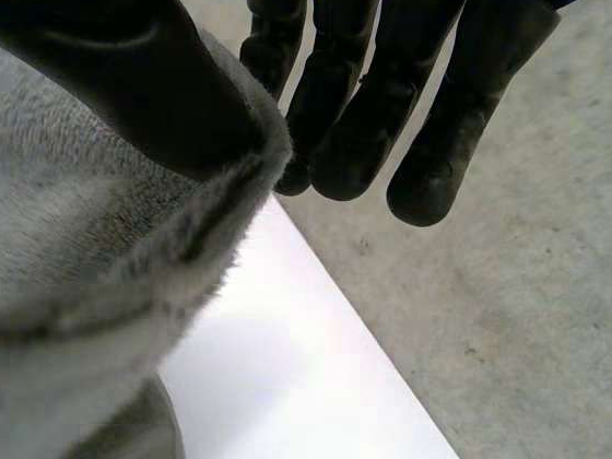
Tell me: the spot at (589, 222) or the spot at (456, 336), which is nearer the camera?
Answer: the spot at (589, 222)
Tell me the distance from the viewpoint to the spot at (392, 234). (Unit: inches)
Answer: 24.8 in
In three-dimensional space, how far apart are the spot at (540, 447) and the spot at (499, 218) in inches?
Answer: 11.8 in
Measure the spot at (392, 234) to the spot at (563, 341), straight line. (Unit: inches)
Answer: 9.8 in
Straight-line distance, the spot at (456, 336) to the spot at (589, 222) in inches?
Answer: 8.5 in
What depth would a depth sensor at the camera report for the spot at (450, 403) in inches?
Answer: 24.1 in
